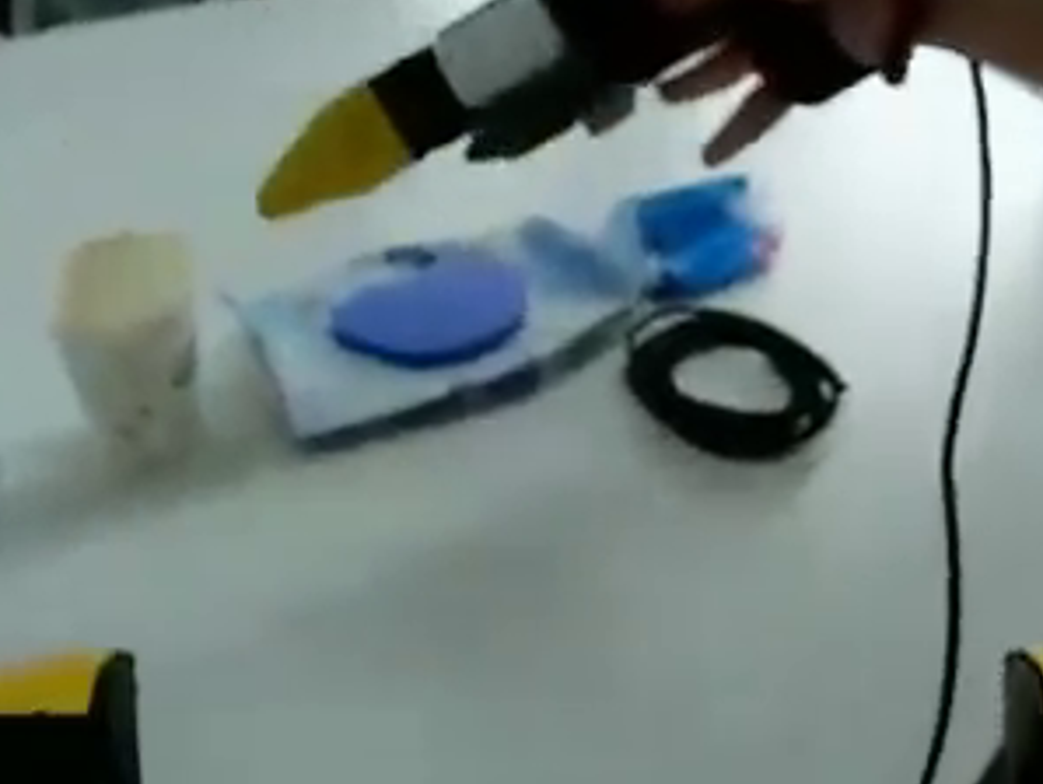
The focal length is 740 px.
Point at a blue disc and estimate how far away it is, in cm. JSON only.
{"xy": [435, 302], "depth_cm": 38.3}
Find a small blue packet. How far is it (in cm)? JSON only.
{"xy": [691, 229], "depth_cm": 48.2}
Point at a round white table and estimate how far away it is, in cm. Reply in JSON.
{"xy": [470, 649], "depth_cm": 24.6}
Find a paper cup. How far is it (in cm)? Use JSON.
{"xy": [131, 337], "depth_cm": 23.9}
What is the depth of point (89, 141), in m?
0.51
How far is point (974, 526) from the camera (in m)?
0.33
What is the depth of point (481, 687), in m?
0.23
